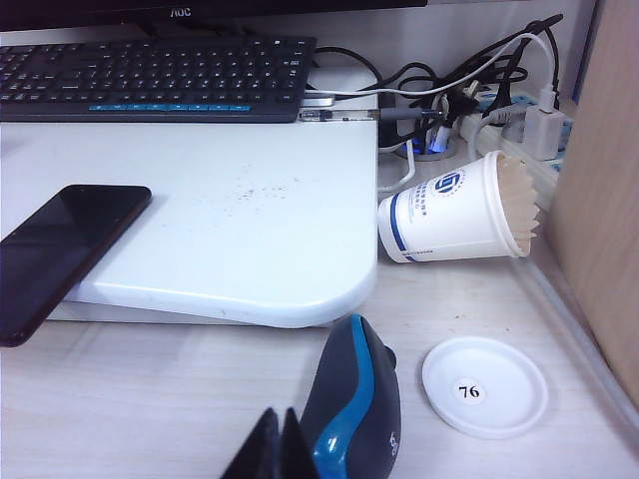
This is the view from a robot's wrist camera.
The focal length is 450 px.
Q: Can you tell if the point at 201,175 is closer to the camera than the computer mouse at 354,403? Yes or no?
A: No.
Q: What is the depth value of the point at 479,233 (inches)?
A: About 11.9 inches.
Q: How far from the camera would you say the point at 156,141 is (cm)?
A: About 45.5 centimeters.
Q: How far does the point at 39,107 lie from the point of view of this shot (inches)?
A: About 19.9 inches.
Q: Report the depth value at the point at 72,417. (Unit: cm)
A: About 26.4 centimeters.
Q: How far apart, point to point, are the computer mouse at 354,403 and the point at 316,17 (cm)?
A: About 51.4 centimeters.
